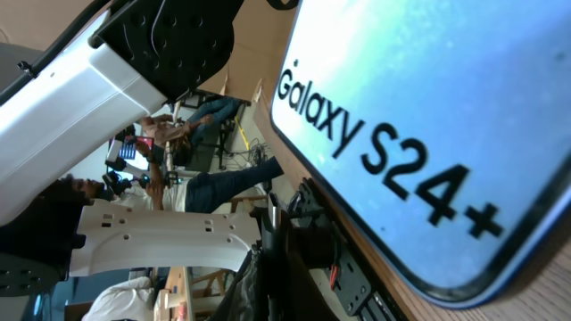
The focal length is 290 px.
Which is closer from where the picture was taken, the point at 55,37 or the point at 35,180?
the point at 35,180

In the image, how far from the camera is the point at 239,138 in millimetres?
3417

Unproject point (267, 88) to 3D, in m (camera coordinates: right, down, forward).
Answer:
(-0.046, -0.204, 0.841)

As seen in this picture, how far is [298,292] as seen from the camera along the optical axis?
6.5cm

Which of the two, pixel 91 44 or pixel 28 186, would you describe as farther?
pixel 28 186

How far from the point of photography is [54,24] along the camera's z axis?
23.34 inches

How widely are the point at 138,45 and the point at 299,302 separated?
7.46 inches

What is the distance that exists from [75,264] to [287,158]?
0.456 meters

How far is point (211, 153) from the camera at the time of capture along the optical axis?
3.592 metres

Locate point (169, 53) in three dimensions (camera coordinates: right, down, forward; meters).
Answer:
(-0.076, -0.070, 0.192)

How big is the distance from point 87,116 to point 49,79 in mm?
33

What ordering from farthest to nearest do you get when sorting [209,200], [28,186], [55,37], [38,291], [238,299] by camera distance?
[209,200] > [55,37] > [38,291] > [28,186] > [238,299]

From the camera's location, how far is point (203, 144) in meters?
3.538

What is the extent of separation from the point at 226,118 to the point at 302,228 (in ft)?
10.728

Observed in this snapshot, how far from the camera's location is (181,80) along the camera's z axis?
0.210 m

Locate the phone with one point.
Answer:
(428, 107)

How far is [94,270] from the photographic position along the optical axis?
0.299 m

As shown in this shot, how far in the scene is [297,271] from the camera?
75 millimetres
